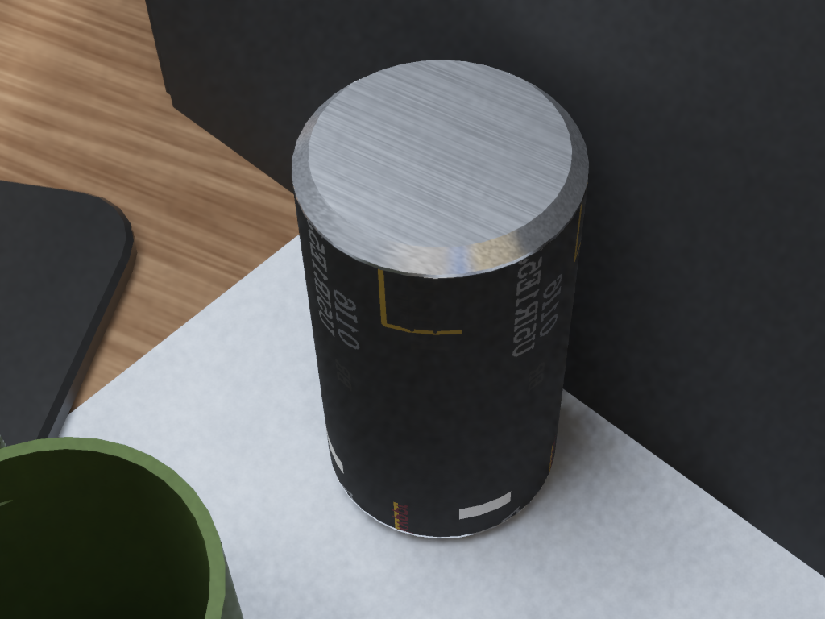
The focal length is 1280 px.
does the surface at (226, 465) sit further than 290mm away from the lens yes
How far into the scene is the surface at (618, 552), counting from the camera? Estimated at 355mm.
I need the actual distance from the can at (441, 288) to the surface at (76, 266), not the on-screen one. They're about 183mm apart.
Is distance camera to the surface at (76, 266) smaller than 200mm? no
Order the can at (441, 288) and the surface at (172, 277) by distance to the camera: which is closest? The nearer one is the can at (441, 288).
how far away is the surface at (749, 520) from the camera in this shot It's roughly 358mm from the lens.
Give the 3D distance separating the surface at (226, 465) and the surface at (568, 100). 150mm
Need depth of the surface at (40, 454) from the camera. The depth is 268mm.
